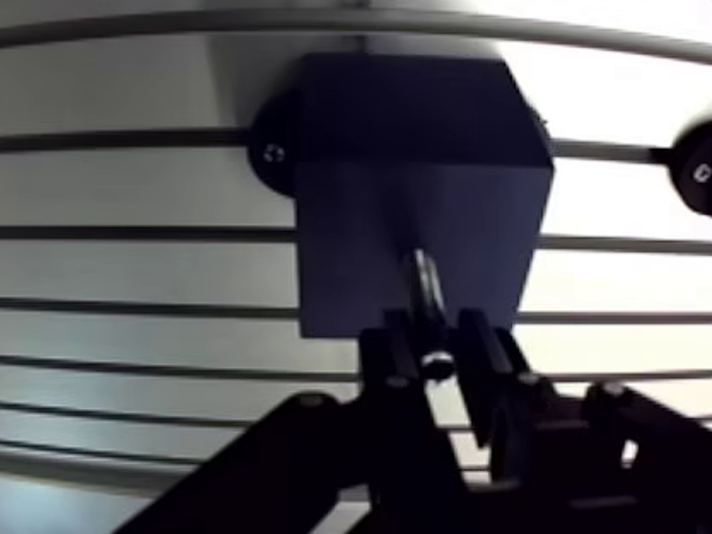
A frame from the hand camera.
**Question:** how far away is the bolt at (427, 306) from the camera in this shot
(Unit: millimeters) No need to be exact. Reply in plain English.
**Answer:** About 183 mm.

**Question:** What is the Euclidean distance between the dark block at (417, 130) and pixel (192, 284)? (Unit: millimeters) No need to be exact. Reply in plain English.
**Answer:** I get 158 mm.

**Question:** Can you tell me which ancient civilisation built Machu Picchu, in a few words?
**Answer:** The Inca civilisation

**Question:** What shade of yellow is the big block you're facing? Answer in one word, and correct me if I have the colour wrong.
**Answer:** Navy

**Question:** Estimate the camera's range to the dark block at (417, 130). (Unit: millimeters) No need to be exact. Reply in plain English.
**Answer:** The camera is 190 mm from the dark block at (417, 130).

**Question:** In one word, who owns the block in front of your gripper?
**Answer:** Unknown

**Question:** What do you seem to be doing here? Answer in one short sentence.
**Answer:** I seem to be moving a shiny metal pin near a block.

